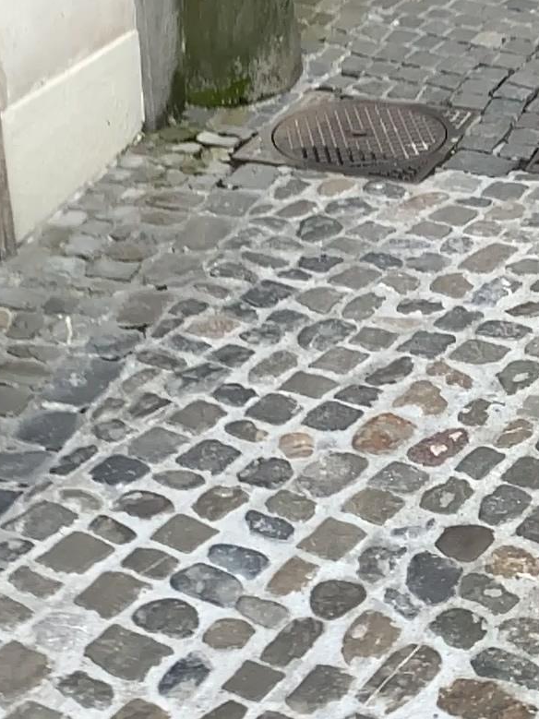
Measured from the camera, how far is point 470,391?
2734mm

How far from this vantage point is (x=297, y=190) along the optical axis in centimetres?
363

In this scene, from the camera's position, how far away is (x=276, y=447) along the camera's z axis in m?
2.63

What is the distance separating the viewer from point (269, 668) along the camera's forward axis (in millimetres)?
2116

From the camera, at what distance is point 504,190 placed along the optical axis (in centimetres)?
357

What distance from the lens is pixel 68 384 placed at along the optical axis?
288 cm

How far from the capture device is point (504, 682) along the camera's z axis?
2.05m

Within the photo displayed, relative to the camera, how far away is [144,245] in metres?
3.41

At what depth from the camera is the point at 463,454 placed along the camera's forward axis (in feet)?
8.38
